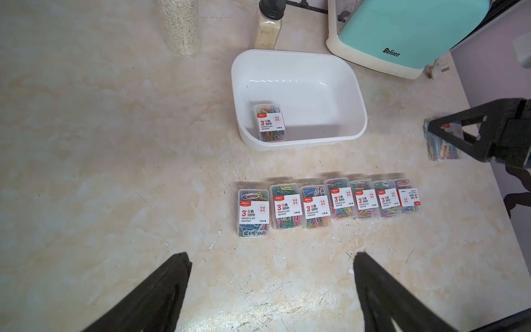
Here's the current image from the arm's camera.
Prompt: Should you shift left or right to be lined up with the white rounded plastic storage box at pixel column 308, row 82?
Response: Right.

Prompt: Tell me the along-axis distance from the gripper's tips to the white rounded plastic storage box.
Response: 0.368 m ahead.

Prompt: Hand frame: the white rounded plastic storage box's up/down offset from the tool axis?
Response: 0.047 m up relative to the gripper axis.

